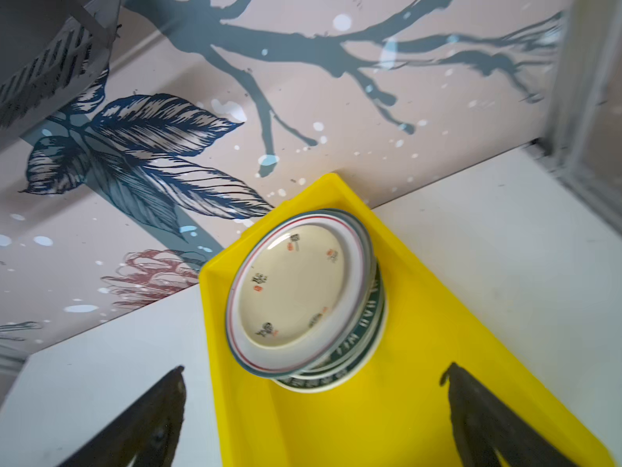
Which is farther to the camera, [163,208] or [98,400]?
[98,400]

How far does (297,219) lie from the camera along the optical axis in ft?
1.232

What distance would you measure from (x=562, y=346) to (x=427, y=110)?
294mm

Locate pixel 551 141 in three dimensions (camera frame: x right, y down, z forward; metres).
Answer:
(0.358, -0.128, 0.380)

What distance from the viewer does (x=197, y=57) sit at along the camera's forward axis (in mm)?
299

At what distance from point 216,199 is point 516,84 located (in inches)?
17.98

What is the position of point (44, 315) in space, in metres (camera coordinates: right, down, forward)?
(-0.575, 0.165, 0.588)

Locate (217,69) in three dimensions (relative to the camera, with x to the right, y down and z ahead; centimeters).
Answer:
(-10.8, -17.8, 30.8)

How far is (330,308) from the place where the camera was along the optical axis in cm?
27.8

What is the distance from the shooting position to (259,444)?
26.6cm

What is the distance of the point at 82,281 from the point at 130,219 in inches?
8.07

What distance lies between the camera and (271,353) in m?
0.285

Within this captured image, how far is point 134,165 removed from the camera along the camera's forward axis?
15.03 inches

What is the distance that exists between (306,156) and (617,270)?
37.3 centimetres

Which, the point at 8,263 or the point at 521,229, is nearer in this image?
the point at 521,229

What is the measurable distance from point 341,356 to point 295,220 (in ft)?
0.579

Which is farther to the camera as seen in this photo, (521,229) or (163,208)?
(163,208)

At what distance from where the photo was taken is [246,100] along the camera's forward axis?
335mm

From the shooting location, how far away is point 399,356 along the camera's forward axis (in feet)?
0.982

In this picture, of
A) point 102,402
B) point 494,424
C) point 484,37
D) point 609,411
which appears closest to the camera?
point 494,424

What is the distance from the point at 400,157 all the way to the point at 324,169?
12.0 centimetres

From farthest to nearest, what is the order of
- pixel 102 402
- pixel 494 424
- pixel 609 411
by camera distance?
pixel 102 402
pixel 609 411
pixel 494 424

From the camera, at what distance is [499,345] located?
190mm
